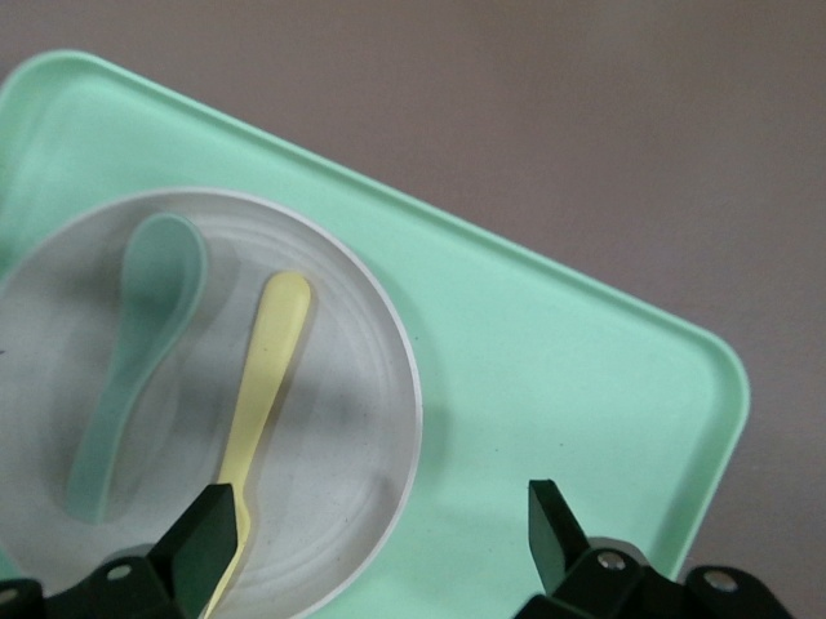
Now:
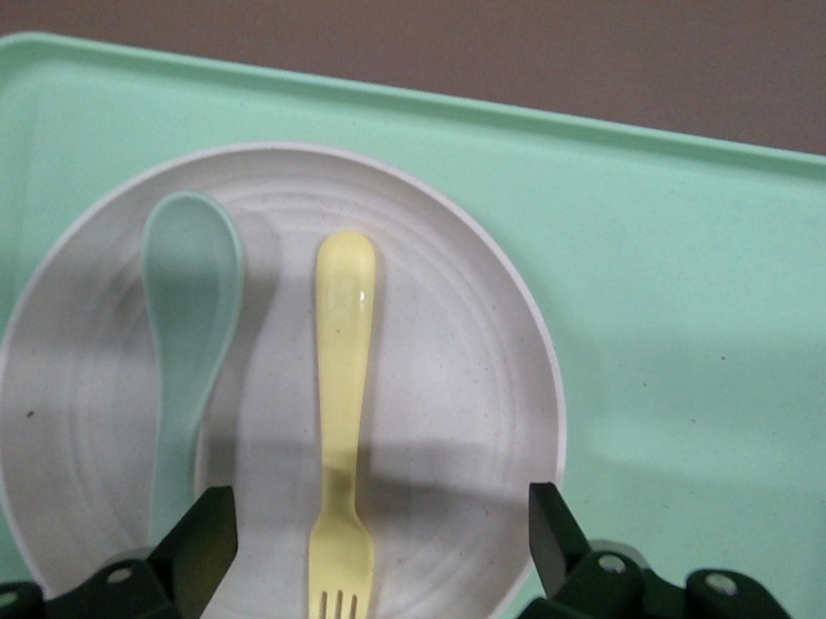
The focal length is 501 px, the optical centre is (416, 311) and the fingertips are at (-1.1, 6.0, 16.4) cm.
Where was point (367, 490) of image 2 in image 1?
[256, 479]
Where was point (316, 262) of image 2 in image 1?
[264, 290]
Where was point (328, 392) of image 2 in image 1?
[245, 394]
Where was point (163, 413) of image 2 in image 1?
[110, 379]
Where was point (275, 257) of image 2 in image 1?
[233, 277]
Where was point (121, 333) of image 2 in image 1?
[93, 306]
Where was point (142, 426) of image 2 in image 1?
[90, 382]
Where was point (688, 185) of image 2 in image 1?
[566, 304]
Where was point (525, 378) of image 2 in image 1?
[400, 422]
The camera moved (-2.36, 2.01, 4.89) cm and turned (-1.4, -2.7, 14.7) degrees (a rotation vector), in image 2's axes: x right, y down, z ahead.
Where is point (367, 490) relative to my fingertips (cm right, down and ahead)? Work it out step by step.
Same point in image 1: (256, 479)
Lens distortion: small
Without the rotation = (256, 479) rotated by (1.4, 2.7, -14.7) degrees = (328, 495)
Shift in x = 328 - 367 = -39 px
Pixels from centre = 328 - 416 = -88 px
Depth = (focal length · move right - pixels from centre · move ahead) / shift = (501 · (-2.36) - (-88) · 4.89) / (-39) = (-1182.36 - (-430.32)) / (-39) = -752.04 / (-39) = 19.3 cm
Right of the camera = (x - centre x) · depth / focal length = (367 - 416) · 19.3 / 501 = -1.9 cm
Down from the camera = (y - centre y) · depth / focal length = (490 - 311) · 19.3 / 501 = 6.9 cm
From the fingertips = (right, down, depth) - fingertips = (-1.9, 6.9, 19.3) - (-1.1, 6.0, 16.4) = (-0.8, 0.9, 2.9) cm
Between the fingers? no
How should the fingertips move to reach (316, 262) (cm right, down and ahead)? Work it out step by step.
Same point in image 1: (264, 290)
Lens distortion: small
Without the rotation = (264, 290) rotated by (1.4, 2.7, -14.7) degrees = (287, 314)
Shift in y = 314 - 262 = 52 px
Pixels from centre = 314 - 311 = 3 px
Depth = (focal length · move down - pixels from centre · move ahead) / shift = (501 · 2.01 - 3 · 4.89) / 52 = (1007.01 - 14.67) / 52 = 992.34 / 52 = 19.1 cm
Right of the camera = (x - centre x) · depth / focal length = (316 - 416) · 19.1 / 501 = -3.8 cm
Down from the camera = (y - centre y) · depth / focal length = (262 - 311) · 19.1 / 501 = -1.9 cm
From the fingertips = (right, down, depth) - fingertips = (-3.8, -1.9, 19.1) - (-1.1, 6.0, 16.4) = (-2.7, -7.9, 2.7) cm
Between the fingers? no
